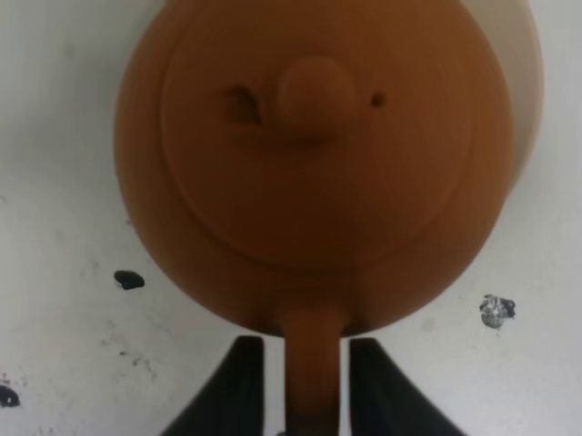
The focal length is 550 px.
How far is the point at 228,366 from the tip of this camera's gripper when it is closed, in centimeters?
2.3

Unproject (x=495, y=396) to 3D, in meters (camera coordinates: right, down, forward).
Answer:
(0.061, 0.053, 0.170)

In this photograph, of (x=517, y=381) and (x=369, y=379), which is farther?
(x=517, y=381)

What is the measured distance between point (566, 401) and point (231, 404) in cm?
11.6

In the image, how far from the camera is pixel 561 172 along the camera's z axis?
16.0cm

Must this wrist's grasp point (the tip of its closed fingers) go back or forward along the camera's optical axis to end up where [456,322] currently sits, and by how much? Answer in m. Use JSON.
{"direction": "forward", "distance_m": 0.044}

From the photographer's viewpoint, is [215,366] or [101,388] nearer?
[215,366]

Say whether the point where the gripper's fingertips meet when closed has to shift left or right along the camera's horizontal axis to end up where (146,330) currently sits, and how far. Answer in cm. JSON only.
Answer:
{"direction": "left", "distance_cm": 5.0}

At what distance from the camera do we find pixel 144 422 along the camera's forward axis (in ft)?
0.583

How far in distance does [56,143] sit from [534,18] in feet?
0.472

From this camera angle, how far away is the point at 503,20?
0.499 feet

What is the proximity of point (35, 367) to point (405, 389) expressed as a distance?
0.130 m

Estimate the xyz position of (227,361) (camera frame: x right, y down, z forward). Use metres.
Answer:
(-0.014, 0.028, 0.110)

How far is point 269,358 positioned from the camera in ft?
0.565

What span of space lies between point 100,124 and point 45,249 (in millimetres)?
43

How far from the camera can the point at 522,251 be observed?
0.537 ft

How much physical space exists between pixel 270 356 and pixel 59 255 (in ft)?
0.239

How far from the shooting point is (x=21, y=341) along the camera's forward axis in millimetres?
178

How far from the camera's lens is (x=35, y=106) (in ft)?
0.551

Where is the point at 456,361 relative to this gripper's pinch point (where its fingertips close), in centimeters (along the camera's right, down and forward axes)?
(4.6, 1.3, 4.5)

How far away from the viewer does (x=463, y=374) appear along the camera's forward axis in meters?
0.170

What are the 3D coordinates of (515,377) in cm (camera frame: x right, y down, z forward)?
(6.6, 4.7, 16.9)

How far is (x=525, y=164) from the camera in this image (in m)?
0.160
